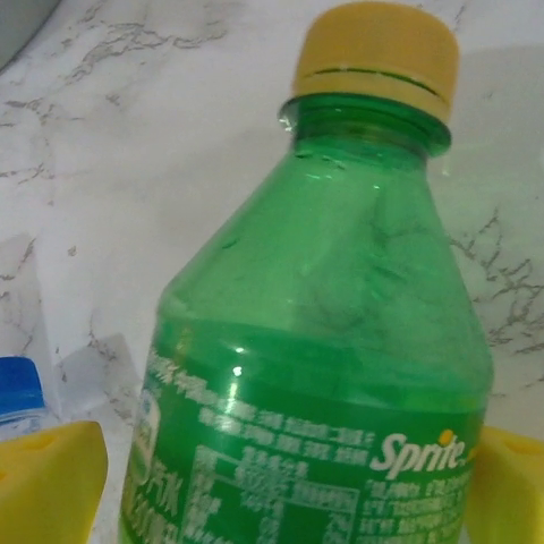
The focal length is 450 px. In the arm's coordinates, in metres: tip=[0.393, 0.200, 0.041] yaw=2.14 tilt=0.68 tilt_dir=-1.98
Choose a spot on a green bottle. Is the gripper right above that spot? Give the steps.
Green bottle: at (320, 371)
Where the gripper would land: (279, 447)
Error right in the picture ≈ 0.020 m
Error up in the picture ≈ 0.019 m
Picture right, in the arm's axes = (cos(yaw), sin(yaw)) = (cos(2.14), sin(2.14)) = (-0.539, 0.842)
Picture up, in the arm's axes = (-sin(yaw), cos(yaw)) = (-0.842, -0.539)
Move = error right × picture right + error up × picture up = 0.020 × (-0.539, 0.842) + 0.019 × (-0.842, -0.539) = (-0.027, 0.007) m
Goal = tip + move = (0.393, 0.200) + (-0.027, 0.007) = (0.366, 0.207) m
Distance to move = √((-0.027)² + 0.007²) = 0.028 m
Lined up (within 0.02 m)? 0.028 ≥ 0.02, so no
